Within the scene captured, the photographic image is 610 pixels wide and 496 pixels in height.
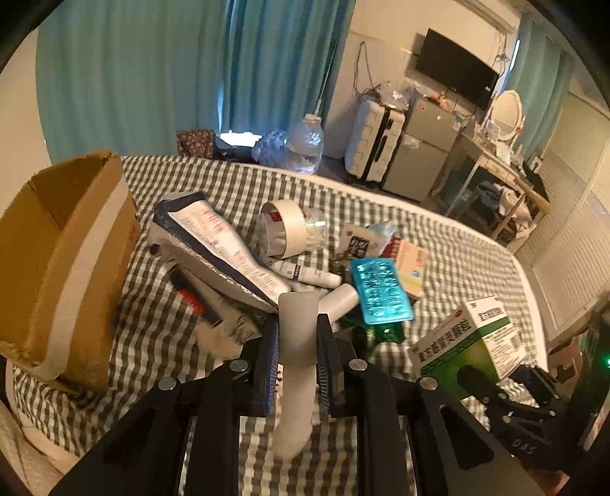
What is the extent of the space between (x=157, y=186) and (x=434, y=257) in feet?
1.841

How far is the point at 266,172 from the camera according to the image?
17.72 inches

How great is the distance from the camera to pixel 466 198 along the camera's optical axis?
1468mm

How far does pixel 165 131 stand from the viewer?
1039mm

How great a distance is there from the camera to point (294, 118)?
1.729 meters

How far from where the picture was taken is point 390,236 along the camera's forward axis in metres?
0.359

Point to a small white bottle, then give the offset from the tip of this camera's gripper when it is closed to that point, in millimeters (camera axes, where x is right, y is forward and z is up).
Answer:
(305, 273), offset (14, 200, 17)

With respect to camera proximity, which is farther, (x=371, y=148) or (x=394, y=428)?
(x=371, y=148)

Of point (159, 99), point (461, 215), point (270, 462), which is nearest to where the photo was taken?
point (270, 462)

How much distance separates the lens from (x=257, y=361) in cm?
8.5

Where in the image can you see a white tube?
[296, 366]

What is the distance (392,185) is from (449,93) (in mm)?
1005

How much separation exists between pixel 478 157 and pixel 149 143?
214.5 cm

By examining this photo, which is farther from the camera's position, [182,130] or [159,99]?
[182,130]

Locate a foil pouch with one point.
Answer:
(217, 244)

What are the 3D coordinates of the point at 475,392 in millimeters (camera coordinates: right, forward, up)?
(146, 126, -107)

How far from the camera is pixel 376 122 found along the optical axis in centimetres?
128.0

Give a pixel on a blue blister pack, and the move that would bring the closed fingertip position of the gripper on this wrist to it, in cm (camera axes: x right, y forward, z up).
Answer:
(381, 290), offset (11.6, 17.0, -0.5)

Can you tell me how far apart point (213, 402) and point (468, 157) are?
83.20 inches

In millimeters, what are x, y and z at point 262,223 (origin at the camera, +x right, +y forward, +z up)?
(-48, 331, 53)

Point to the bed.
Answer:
[477, 267]

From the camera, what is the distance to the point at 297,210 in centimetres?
31.5

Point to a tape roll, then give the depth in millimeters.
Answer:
(284, 229), 295 millimeters
